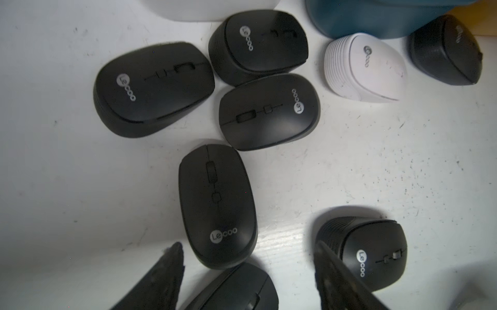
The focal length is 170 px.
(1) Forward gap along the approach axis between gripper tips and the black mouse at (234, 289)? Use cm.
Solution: Around 1.8 centimeters.
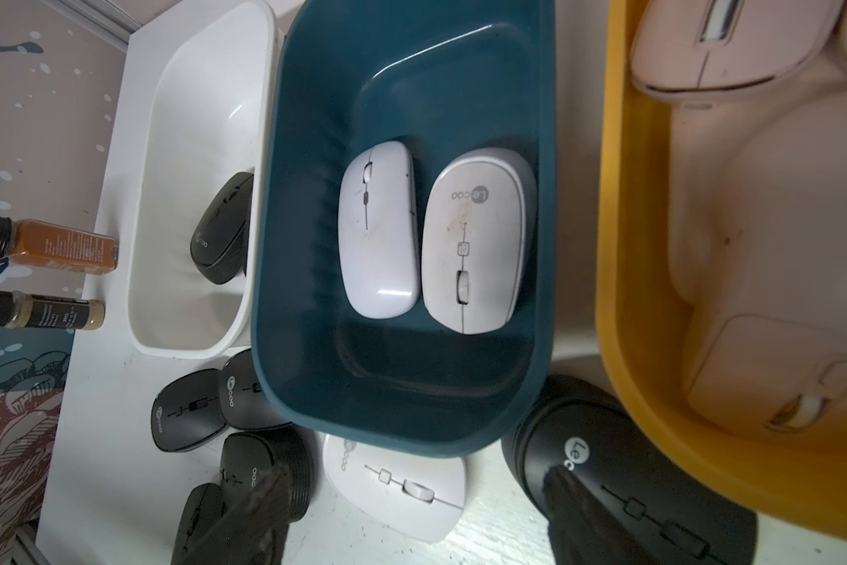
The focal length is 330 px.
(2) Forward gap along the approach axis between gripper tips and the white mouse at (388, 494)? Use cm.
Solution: Around 5.5 centimeters.
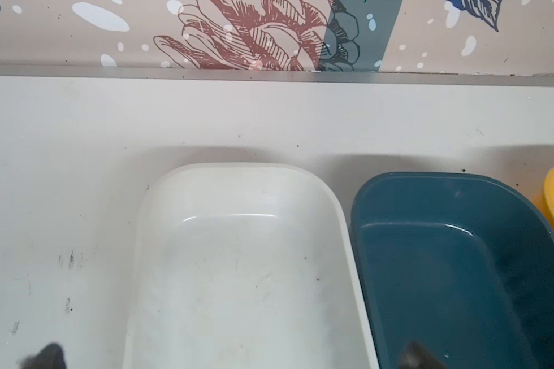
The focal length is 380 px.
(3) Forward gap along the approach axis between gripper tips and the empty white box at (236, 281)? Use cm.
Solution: Around 18.3 centimeters.
